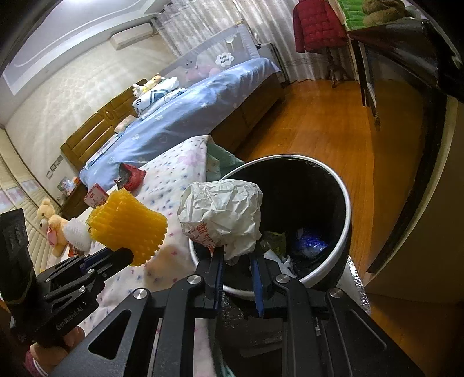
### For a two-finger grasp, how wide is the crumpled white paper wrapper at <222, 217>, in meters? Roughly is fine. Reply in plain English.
The crumpled white paper wrapper at <222, 217> is approximately 0.05 meters in width.

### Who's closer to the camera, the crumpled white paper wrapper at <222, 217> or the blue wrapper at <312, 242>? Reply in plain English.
Of the crumpled white paper wrapper at <222, 217> and the blue wrapper at <312, 242>, nearest the camera position is the crumpled white paper wrapper.

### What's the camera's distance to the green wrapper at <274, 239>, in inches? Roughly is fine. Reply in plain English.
The green wrapper at <274, 239> lies at roughly 13 inches from the camera.

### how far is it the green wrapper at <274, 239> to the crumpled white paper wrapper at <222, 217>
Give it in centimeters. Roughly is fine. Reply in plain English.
Straight-line distance, the green wrapper at <274, 239> to the crumpled white paper wrapper at <222, 217>: 27 centimeters.

